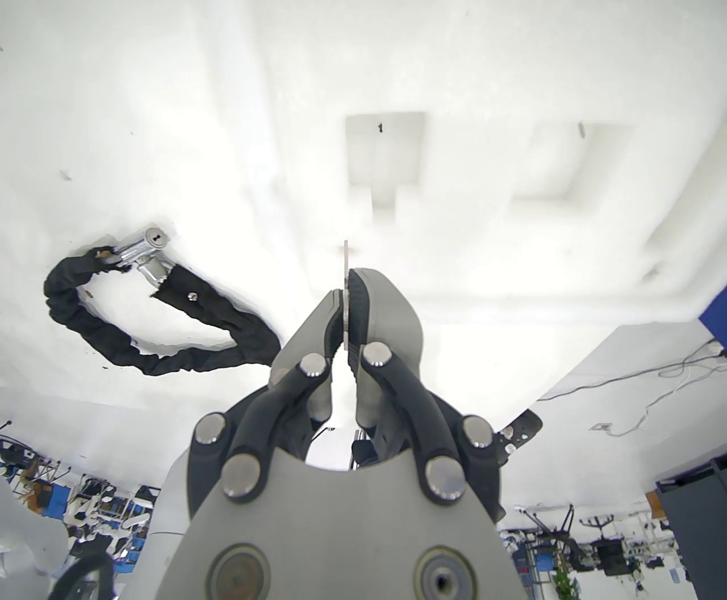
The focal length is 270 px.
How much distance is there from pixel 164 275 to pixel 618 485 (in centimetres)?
443.4

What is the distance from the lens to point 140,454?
9.998 feet

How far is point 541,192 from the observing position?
125 millimetres

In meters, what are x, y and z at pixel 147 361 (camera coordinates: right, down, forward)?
(-0.232, 0.082, 0.295)

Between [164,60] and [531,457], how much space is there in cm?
288.9

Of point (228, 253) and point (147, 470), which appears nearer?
point (228, 253)

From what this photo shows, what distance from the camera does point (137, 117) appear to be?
14.6cm

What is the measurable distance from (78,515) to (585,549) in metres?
7.96

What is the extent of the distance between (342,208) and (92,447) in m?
4.81

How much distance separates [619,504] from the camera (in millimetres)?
3016

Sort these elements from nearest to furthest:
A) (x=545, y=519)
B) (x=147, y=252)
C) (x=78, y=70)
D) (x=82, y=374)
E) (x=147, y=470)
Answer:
(x=78, y=70), (x=147, y=252), (x=82, y=374), (x=545, y=519), (x=147, y=470)

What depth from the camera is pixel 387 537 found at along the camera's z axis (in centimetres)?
4.7

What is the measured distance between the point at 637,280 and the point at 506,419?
0.984 ft

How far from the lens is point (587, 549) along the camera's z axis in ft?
10.66

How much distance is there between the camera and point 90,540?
3745 mm

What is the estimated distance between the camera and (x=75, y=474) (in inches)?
163.90

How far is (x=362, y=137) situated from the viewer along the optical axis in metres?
0.14

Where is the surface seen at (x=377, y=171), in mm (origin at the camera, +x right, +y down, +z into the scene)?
(14, -67, 153)

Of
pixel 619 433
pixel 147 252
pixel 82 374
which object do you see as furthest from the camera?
pixel 619 433

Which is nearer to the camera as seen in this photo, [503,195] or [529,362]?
[503,195]

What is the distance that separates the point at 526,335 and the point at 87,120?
0.37m

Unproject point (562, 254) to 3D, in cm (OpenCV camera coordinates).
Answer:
(11.5, -1.9, 14.2)
